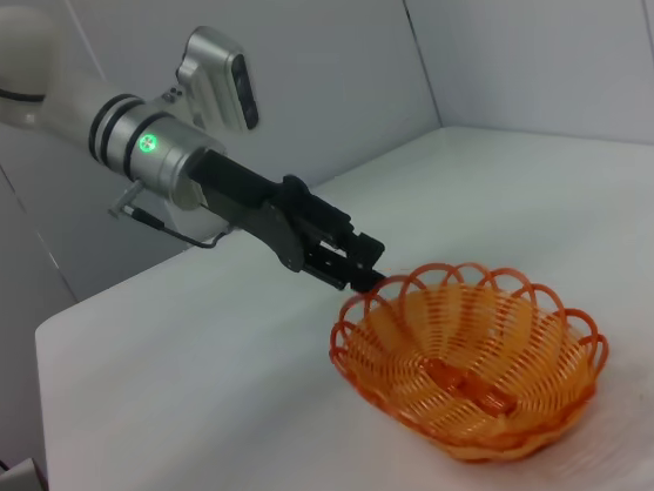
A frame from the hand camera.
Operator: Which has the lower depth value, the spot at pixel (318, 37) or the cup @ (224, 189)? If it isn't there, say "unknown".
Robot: unknown
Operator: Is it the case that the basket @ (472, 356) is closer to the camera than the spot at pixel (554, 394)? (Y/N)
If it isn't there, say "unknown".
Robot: N
